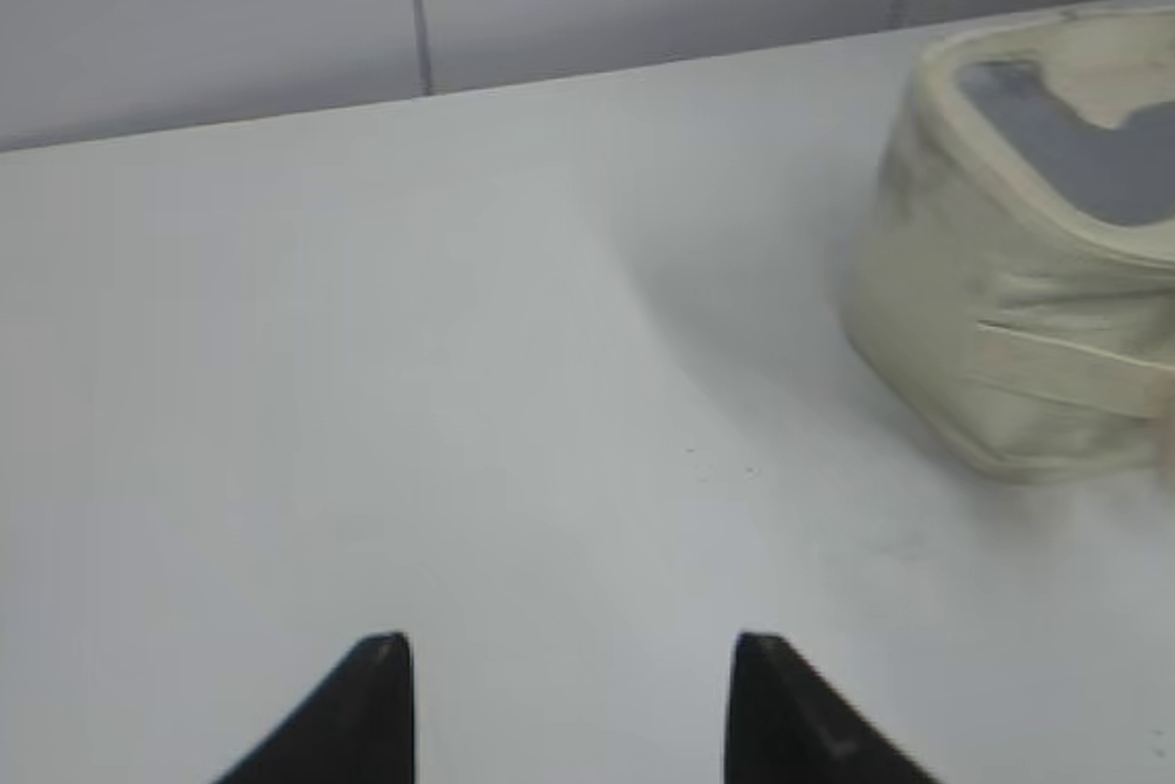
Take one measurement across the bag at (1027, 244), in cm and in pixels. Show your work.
Physical size: about 19.0 cm
Edge pixels: (1027, 25), (1027, 479)
Size in pixels = 479 - 25 = 454 px
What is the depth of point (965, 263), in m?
0.39
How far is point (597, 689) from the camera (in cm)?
38.9
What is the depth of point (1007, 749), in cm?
37.3
